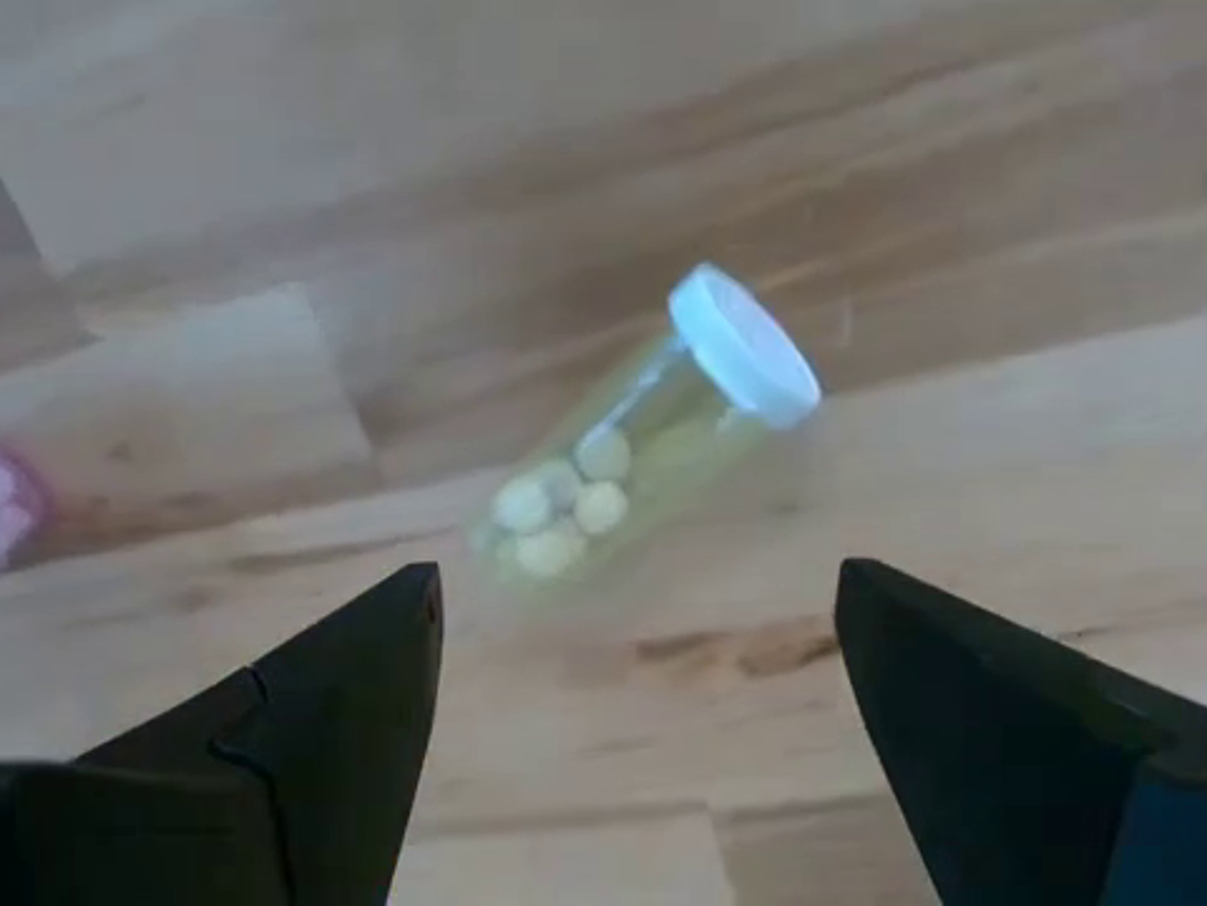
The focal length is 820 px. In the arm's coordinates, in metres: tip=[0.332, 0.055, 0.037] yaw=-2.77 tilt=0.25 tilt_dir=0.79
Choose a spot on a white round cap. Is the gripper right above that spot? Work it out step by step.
White round cap: pixel (745, 351)
Spot straight below the gripper: (688, 452)
Gap right in the image ≈ 0.008 m
Gap up in the image ≈ 0.027 m
Image right, in the arm's axes = (cos(yaw), sin(yaw)) = (cos(-2.77), sin(-2.77)) = (-0.932, -0.363)
Image up, in the arm's axes = (-sin(yaw), cos(yaw)) = (0.363, -0.932)
Move = gap right × image right + gap up × image up = 0.008 × (-0.932, -0.363) + 0.027 × (0.363, -0.932) = (0.002, -0.028) m
Target = tip + move = (0.332, 0.055) + (0.002, -0.028) = (0.334, 0.027) m
Length of the move = √(0.002² + (-0.028)²) = 0.028 m
Lined up (within 0.02 m)? 0.028 ≥ 0.02, so no
